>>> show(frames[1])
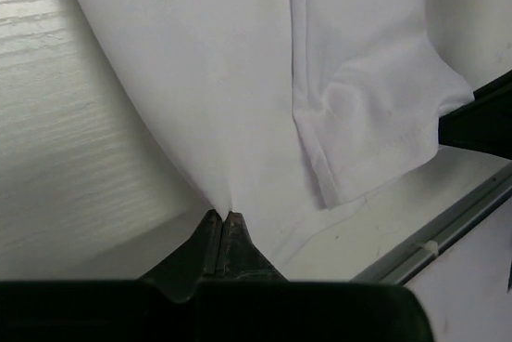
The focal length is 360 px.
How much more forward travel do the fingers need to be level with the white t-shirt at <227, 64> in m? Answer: 0.062 metres
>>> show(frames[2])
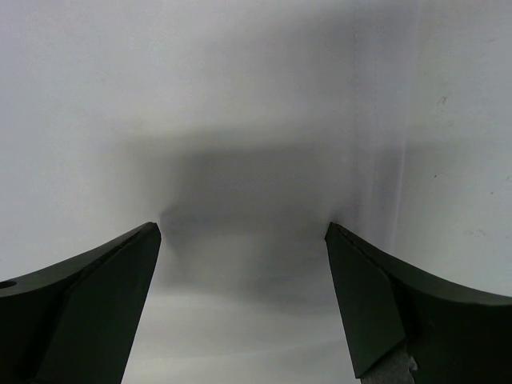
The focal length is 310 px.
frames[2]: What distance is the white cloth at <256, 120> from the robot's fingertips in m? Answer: 0.053 metres
